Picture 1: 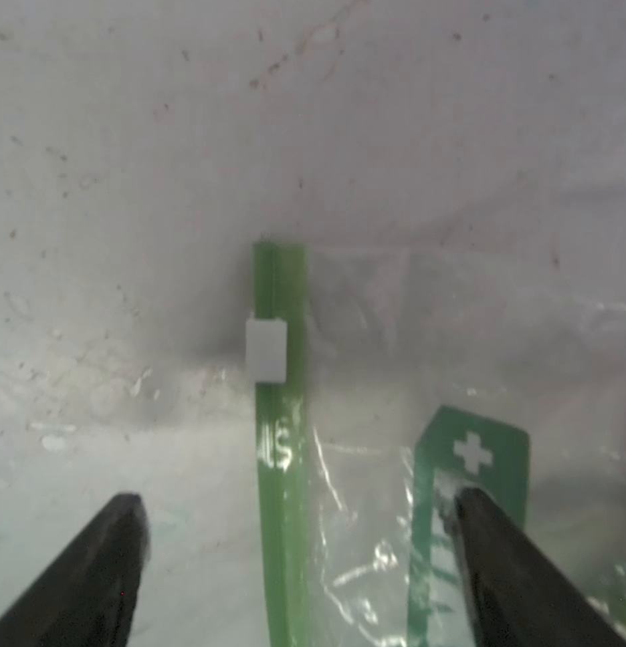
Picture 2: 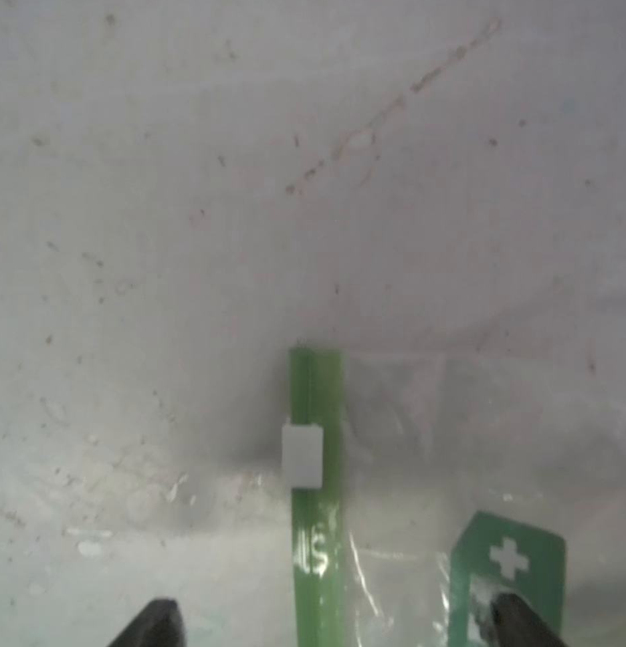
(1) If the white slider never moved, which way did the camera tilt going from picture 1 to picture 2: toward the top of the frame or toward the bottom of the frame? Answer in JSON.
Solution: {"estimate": "toward the top of the frame"}
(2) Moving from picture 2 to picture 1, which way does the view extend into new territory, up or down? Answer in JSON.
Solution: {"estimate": "down"}
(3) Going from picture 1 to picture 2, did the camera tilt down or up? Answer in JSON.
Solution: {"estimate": "up"}
